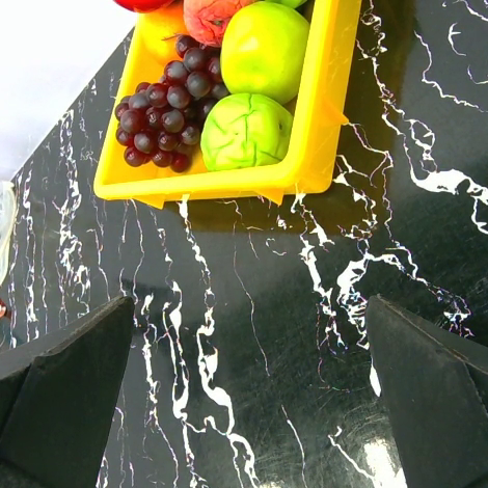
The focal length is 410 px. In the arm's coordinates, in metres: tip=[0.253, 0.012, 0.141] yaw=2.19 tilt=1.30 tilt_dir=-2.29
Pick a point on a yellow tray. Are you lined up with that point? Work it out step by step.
Yellow tray: at (305, 170)
Going straight down, the gripper lands at: (389, 342)
Gap right in the image ≈ -0.018 m
Gap up in the image ≈ 0.099 m
Image right, in the arm's axes = (cos(yaw), sin(yaw)) = (cos(2.19), sin(2.19)) = (-0.580, 0.814)
Image up, in the arm's axes = (-sin(yaw), cos(yaw)) = (-0.814, -0.580)
Move = gap right · image right + gap up · image up = -0.018 · (-0.580, 0.814) + 0.099 · (-0.814, -0.580) = (-0.070, -0.072) m
Target = tip + move = (0.253, 0.012) + (-0.070, -0.072) = (0.183, -0.060) m
Length of the move = √((-0.070)² + (-0.072)²) = 0.100 m
Lined up (within 0.02 m)? 0.100 ≥ 0.02, so no
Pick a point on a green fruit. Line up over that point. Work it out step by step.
Green fruit: at (247, 127)
Going straight down, the gripper lands at: (389, 342)
Gap right in the image ≈ -0.055 m
Gap up in the image ≈ 0.144 m
Image right, in the arm's axes = (cos(yaw), sin(yaw)) = (cos(2.19), sin(2.19)) = (-0.580, 0.814)
Image up, in the arm's axes = (-sin(yaw), cos(yaw)) = (-0.814, -0.580)
Move = gap right · image right + gap up · image up = -0.055 · (-0.580, 0.814) + 0.144 · (-0.814, -0.580) = (-0.085, -0.128) m
Target = tip + move = (0.253, 0.012) + (-0.085, -0.128) = (0.168, -0.116) m
Length of the move = √((-0.085)² + (-0.128)²) = 0.154 m
Already lined up (within 0.02 m)? 0.154 ≥ 0.02, so no
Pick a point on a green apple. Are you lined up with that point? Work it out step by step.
Green apple: at (264, 46)
Going straight down, the gripper lands at: (389, 342)
Gap right in the image ≈ -0.038 m
Gap up in the image ≈ 0.202 m
Image right, in the arm's axes = (cos(yaw), sin(yaw)) = (cos(2.19), sin(2.19)) = (-0.580, 0.814)
Image up, in the arm's axes = (-sin(yaw), cos(yaw)) = (-0.814, -0.580)
Move = gap right · image right + gap up · image up = -0.038 · (-0.580, 0.814) + 0.202 · (-0.814, -0.580) = (-0.142, -0.148) m
Target = tip + move = (0.253, 0.012) + (-0.142, -0.148) = (0.111, -0.136) m
Length of the move = √((-0.142)² + (-0.148)²) = 0.205 m
Lined up (within 0.02 m)? 0.205 ≥ 0.02, so no
